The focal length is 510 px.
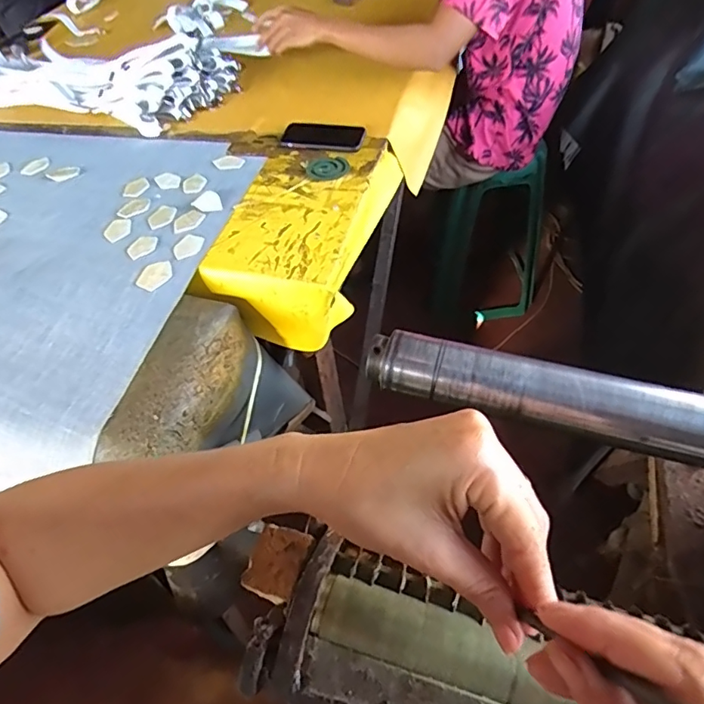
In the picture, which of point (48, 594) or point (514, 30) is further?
point (514, 30)

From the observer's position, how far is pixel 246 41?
1.123m

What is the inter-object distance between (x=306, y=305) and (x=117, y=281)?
0.265 meters

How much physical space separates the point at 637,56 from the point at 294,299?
117.3 centimetres

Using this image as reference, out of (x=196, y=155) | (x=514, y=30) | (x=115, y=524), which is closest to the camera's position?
(x=115, y=524)

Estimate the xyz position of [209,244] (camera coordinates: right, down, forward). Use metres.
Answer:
(-0.216, -0.163, 0.775)

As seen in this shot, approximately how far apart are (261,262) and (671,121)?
1.010m

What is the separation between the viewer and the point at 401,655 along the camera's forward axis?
10.48 inches

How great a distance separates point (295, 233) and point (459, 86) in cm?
81.3

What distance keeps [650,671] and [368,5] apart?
1798mm

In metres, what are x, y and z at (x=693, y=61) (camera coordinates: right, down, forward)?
(0.762, -0.649, 1.144)

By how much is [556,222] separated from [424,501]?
2.141 meters

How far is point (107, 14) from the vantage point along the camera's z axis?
1.643 metres

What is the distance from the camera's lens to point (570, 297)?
1.918 meters

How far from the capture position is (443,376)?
0.304m

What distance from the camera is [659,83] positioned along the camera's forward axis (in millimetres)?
1214

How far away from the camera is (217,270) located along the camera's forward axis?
73.3cm

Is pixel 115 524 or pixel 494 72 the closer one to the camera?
pixel 115 524

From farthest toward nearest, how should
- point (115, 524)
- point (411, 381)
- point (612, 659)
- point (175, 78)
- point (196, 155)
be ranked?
1. point (175, 78)
2. point (196, 155)
3. point (411, 381)
4. point (115, 524)
5. point (612, 659)

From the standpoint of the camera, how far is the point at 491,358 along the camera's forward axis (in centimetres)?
30.3

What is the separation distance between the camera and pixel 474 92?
4.248ft

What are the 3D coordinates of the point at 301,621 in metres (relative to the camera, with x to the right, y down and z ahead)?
(-0.027, 0.145, 0.275)
